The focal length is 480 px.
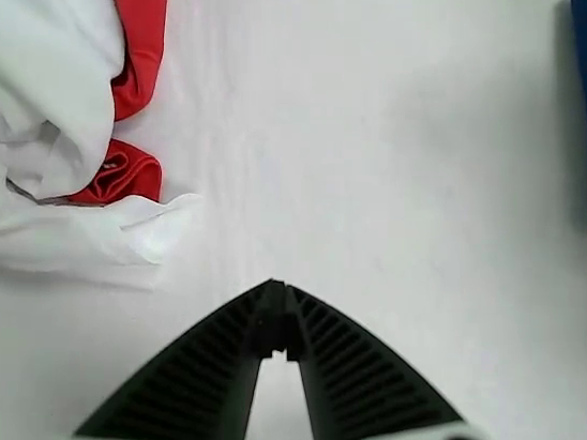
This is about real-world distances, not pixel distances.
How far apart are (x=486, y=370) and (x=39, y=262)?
232 millimetres

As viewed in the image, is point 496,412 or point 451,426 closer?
point 451,426

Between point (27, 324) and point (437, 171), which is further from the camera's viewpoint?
point (27, 324)

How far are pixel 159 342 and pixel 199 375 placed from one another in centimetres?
19.3

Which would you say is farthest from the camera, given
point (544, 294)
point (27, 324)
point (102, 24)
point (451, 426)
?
point (27, 324)

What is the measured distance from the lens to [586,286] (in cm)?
24.6

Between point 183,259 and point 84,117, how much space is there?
0.090 meters

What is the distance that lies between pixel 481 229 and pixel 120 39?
0.198 meters

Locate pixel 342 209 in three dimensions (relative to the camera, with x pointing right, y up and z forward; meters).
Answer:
(0.026, 0.006, 0.254)

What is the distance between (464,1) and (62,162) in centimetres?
20.5

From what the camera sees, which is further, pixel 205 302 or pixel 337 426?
pixel 205 302

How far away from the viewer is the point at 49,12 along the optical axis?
205 millimetres

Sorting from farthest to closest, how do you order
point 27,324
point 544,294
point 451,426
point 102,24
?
point 27,324
point 544,294
point 102,24
point 451,426

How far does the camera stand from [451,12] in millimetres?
235

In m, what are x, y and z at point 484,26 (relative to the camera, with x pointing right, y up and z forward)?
(0.093, 0.094, 0.234)

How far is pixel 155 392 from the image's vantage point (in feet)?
0.300

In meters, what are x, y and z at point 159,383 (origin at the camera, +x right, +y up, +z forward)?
(-0.026, -0.031, 0.093)

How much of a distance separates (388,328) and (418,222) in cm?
6.0

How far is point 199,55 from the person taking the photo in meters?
0.251

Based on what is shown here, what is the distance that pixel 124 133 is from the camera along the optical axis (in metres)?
0.260

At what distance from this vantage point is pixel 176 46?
251 mm

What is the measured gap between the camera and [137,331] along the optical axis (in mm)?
277

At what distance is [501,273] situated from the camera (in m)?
0.250
